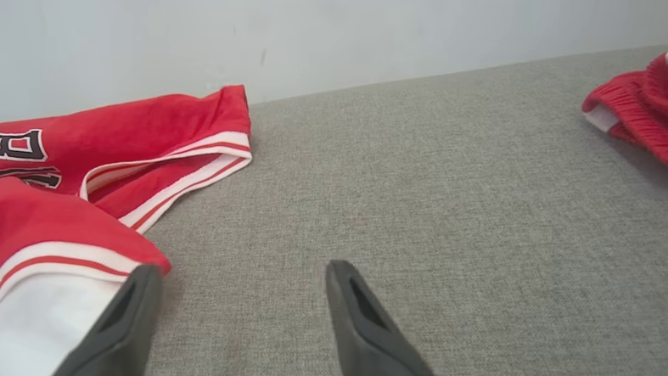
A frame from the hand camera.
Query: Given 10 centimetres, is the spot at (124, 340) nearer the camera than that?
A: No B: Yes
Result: B: Yes
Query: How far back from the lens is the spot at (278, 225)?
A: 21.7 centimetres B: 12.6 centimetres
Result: A: 21.7 centimetres
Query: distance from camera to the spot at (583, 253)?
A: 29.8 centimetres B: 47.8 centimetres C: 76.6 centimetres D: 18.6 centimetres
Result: D: 18.6 centimetres
